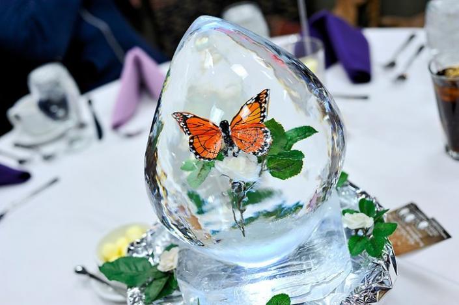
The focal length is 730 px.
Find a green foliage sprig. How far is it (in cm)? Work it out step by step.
Location: (271, 161)
Edge pixels: (187, 177), (316, 132)
Span in pixels = √((316 - 187)² + (177 - 132)²) = 137 px
Real span ≈ 15.8 cm
Distance = focal length · real span / span in pixels = 730 · 15.8 / 137 = 84.2 cm
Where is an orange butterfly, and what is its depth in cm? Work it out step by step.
Location: (229, 133)
Edge pixels: (189, 138), (263, 124)
Span in pixels = √((263 - 189)² + (138 - 124)²) = 75 px
Real span ≈ 8.5 cm
Distance = focal length · real span / span in pixels = 730 · 8.5 / 75 = 82.7 cm
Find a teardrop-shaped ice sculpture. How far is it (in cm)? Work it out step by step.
Location: (241, 147)
Edge pixels: (227, 22), (254, 264)
Span in pixels = √((254 - 227)² + (264 - 22)²) = 244 px
Real span ≈ 28.7 cm
Distance = focal length · real span / span in pixels = 730 · 28.7 / 244 = 85.9 cm
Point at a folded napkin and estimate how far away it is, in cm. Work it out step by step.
Location: (135, 84)
Edge pixels: (116, 128), (148, 54)
Span in pixels = √((148 - 116)² + (128 - 54)²) = 81 px
Real span ≈ 17.1 cm
Distance = focal length · real span / span in pixels = 730 · 17.1 / 81 = 154.1 cm
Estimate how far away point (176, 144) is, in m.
0.87
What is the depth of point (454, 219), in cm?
103.2
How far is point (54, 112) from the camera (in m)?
1.54
